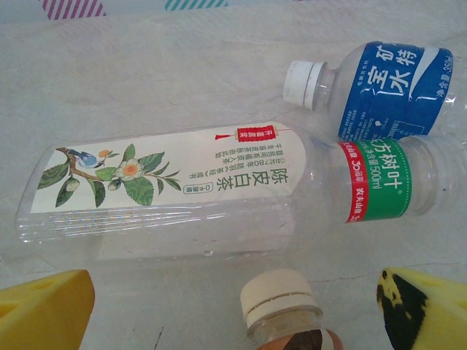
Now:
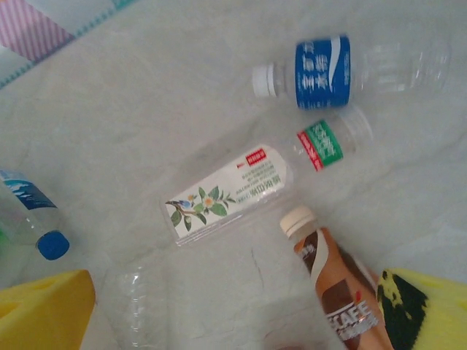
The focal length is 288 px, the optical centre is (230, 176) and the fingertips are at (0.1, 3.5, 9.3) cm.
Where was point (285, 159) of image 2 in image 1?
[309, 153]
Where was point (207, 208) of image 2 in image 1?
[121, 179]
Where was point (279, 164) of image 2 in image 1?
[294, 154]
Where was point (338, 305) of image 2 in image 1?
out of view
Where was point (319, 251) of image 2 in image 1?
out of view
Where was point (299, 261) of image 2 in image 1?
out of view
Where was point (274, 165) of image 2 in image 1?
[285, 152]
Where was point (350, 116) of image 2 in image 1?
[441, 145]
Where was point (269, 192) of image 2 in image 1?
[254, 195]
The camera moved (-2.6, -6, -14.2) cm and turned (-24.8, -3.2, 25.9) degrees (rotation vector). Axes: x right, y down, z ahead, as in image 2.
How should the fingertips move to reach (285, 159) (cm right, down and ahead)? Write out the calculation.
In image 1: (309, 153)
Lens distortion: small
Corrected for the turn = (309, 153) rotated by (24.8, 3.2, -25.9) degrees = (288, -29)
Disparity in y = -29 - 159 = -188 px
Pixels from centre = -29 - 176 = -205 px
Depth = (focal length × move down - pixels from centre × move ahead) / disparity = (288 × (-6) - (-205) × (-14.2)) / (-188) = (-1728 - 2911) / (-188) = -4639 / (-188) = 24.7 cm
Right of the camera = (x - centre x) × depth / focal length = (285 - 230) × 24.7 / 288 = 4.7 cm
Down from the camera = (y - centre y) × depth / focal length = (159 - 176) × 24.7 / 288 = -1.5 cm
From the fingertips = (right, down, depth) - fingertips = (4.7, -1.5, 24.7) - (0.1, 3.5, 9.3) = (4.6, -5.0, 15.4) cm
Between the fingers? no
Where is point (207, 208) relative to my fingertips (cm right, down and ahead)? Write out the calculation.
In image 1: (121, 179)
Lens distortion: small
Corrected for the turn = (121, 179) rotated by (24.8, 3.2, -25.9) degrees = (117, 101)
Disparity in y = 101 - 208 = -107 px
Pixels from centre = 101 - 176 = -75 px
Depth = (focal length × move down - pixels from centre × move ahead) / disparity = (288 × (-6) - (-75) × (-14.2)) / (-107) = (-1728 - 1065) / (-107) = -2793 / (-107) = 26.1 cm
Right of the camera = (x - centre x) × depth / focal length = (207 - 230) × 26.1 / 288 = -2.1 cm
Down from the camera = (y - centre y) × depth / focal length = (208 - 176) × 26.1 / 288 = 2.9 cm
From the fingertips = (right, down, depth) - fingertips = (-2.1, 2.9, 26.1) - (0.1, 3.5, 9.3) = (-2.2, -0.6, 16.8) cm
Between the fingers? no
